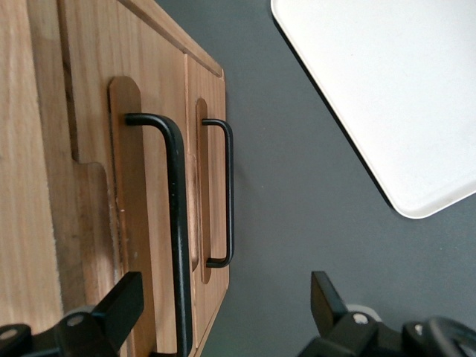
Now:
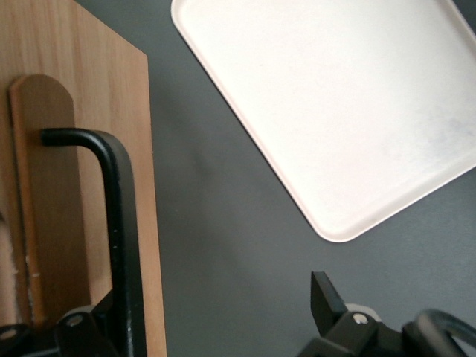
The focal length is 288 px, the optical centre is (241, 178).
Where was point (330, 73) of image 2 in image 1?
[418, 62]
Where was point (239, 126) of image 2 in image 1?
[327, 110]
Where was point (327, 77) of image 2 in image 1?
[415, 66]
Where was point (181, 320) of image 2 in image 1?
[260, 285]
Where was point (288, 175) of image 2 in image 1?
[371, 157]
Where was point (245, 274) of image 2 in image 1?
[323, 246]
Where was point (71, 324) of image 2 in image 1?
on the gripper
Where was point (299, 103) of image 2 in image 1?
[386, 89]
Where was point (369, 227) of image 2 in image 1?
[444, 206]
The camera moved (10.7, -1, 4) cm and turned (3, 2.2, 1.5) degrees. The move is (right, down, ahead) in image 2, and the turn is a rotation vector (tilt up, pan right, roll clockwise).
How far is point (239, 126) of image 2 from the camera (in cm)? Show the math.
Same point in image 1: (327, 110)
Lens distortion: small
Corrected for the turn = (327, 110) rotated by (-3, -2.2, -1.5) degrees = (313, 124)
Shift in x = 313 - 239 = 74 px
Pixels from centre = 313 - 241 = 72 px
Depth = (focal length · move right - pixels from centre · move ahead) / shift = (288 · 10.7 - 72 · 4) / 74 = (3081.6 - 288) / 74 = 2793.6 / 74 = 37.8 cm
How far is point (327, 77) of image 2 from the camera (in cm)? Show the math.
Same point in image 1: (415, 66)
Lens distortion: small
Corrected for the turn = (415, 66) rotated by (-3, -2.2, -1.5) degrees = (395, 81)
Shift in x = 395 - 327 = 68 px
Pixels from centre = 395 - 241 = 154 px
Depth = (focal length · move right - pixels from centre · move ahead) / shift = (288 · 10.7 - 154 · 4) / 68 = (3081.6 - 616) / 68 = 2465.6 / 68 = 36.3 cm
